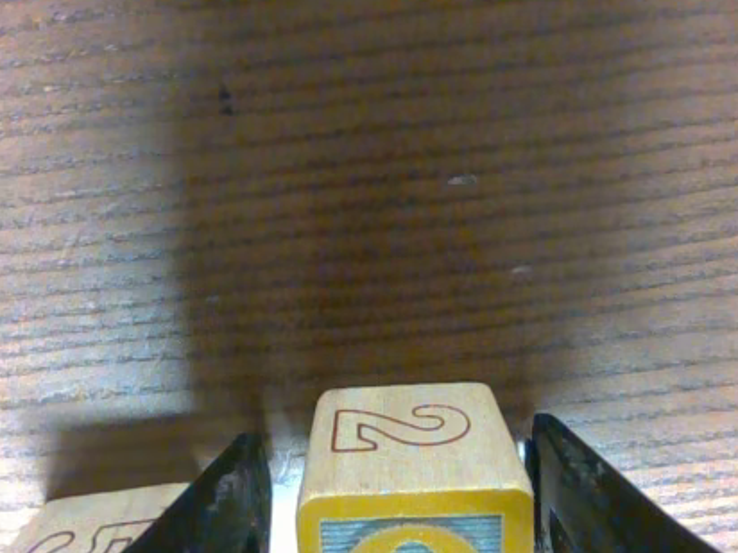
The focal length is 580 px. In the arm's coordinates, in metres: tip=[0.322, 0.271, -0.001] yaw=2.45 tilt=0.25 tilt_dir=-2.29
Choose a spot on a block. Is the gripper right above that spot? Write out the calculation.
Block: at (416, 496)
Going straight down, the gripper lands at: (383, 477)
Offset right in the image ≈ 0.004 m
Offset up in the image ≈ 0.010 m (measured parallel to the ground, though from here the point appears below the landing spot)
Image right, in the arm's axes = (cos(yaw), sin(yaw)) = (cos(2.45), sin(2.45)) = (-0.770, 0.638)
Image up, in the arm's axes = (-sin(yaw), cos(yaw)) = (-0.638, -0.770)
Move = offset right × image right + offset up × image up = 0.004 × (-0.770, 0.638) + 0.010 × (-0.638, -0.770) = (-0.009, -0.005) m
Target = tip + move = (0.322, 0.271) + (-0.009, -0.005) = (0.313, 0.266) m
Length of the move = √((-0.009)² + (-0.005)²) = 0.010 m
Lined up (within 0.02 m)? 0.010 < 0.02, so yes
